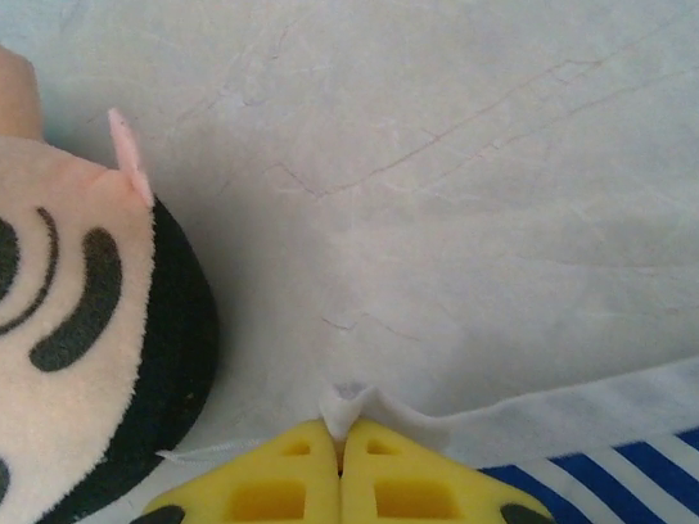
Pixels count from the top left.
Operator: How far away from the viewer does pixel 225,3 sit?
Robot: Its depth is about 17.0 centimetres.
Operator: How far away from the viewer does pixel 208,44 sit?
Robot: Its depth is about 17.4 centimetres.
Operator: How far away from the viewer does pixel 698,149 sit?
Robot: Its depth is about 10.6 centimetres.
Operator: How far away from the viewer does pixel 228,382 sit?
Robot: Its depth is about 16.6 centimetres.
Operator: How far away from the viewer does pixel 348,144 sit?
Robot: Its depth is about 14.6 centimetres.
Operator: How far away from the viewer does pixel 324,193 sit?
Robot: Its depth is about 15.0 centimetres.
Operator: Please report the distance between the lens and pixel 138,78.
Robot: Roughly 19.1 centimetres from the viewpoint.
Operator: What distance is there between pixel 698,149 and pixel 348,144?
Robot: Best guess: 8.3 centimetres.
